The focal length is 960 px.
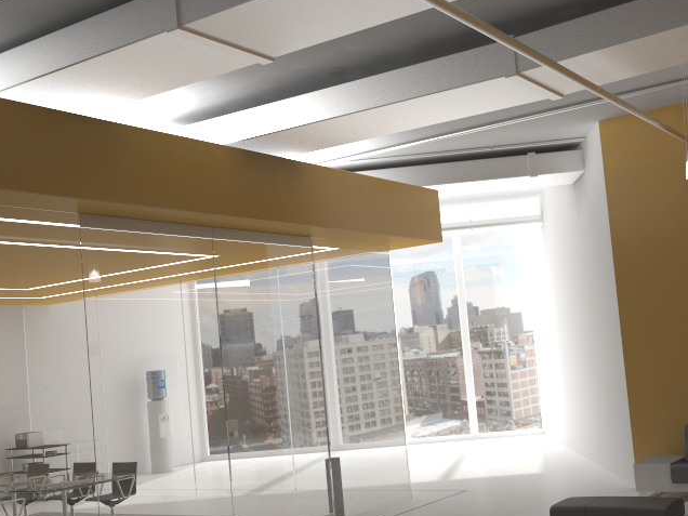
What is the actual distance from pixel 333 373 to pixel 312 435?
2.74 ft

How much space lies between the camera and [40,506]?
7.55 metres

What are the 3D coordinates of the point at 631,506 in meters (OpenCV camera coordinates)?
(2.38, 2.06, 7.88)

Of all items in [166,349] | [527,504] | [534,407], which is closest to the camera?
[166,349]

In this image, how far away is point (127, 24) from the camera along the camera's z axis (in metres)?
6.69

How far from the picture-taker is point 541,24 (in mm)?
8197

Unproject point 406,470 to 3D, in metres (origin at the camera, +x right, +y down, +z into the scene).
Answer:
(0.80, 2.72, 12.21)

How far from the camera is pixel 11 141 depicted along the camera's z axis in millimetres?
7221

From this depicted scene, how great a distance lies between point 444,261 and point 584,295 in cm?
633

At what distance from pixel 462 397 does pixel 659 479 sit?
9.42 m

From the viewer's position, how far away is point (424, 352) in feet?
65.0

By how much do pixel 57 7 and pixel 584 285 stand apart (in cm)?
904

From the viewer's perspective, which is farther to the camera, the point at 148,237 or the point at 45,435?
the point at 148,237

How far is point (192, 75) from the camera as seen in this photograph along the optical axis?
7462 millimetres

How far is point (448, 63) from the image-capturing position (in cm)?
819

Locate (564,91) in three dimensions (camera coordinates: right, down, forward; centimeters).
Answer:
(194, -147, 853)

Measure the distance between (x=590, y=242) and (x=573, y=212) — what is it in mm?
1126

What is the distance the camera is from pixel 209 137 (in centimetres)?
967

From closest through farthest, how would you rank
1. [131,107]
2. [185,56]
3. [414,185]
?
[185,56]
[131,107]
[414,185]

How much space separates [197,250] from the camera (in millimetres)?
9514

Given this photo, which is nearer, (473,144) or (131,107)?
(131,107)

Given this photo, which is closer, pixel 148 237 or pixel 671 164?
pixel 148 237

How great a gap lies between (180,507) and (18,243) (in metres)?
2.89
